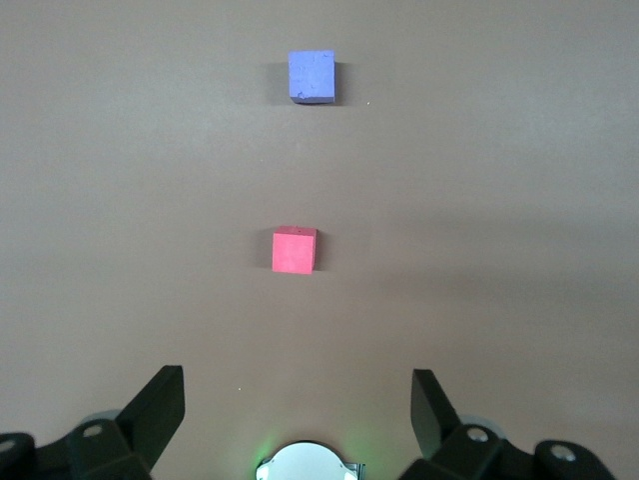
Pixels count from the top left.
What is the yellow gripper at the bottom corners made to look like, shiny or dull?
The gripper is black, not yellow.

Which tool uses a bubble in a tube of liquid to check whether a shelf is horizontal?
A spirit level does that.

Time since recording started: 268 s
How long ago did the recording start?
The recording started 268 seconds ago.

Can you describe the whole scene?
Two blocks, one blue and one pink, sit apart on a smooth grey-brown surface. Black gripper parts reach in from the two bottom corners, with a rounded white piece between them and a faint green glow beside it.

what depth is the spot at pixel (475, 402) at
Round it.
68 cm

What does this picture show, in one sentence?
A robot's gripper is pointed at a plain grey-brown surface with two small coloured blocks on it.

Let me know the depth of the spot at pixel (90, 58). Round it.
58 cm

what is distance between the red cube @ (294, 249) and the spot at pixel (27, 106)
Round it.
48 cm

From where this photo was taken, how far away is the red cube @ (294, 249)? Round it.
57 cm

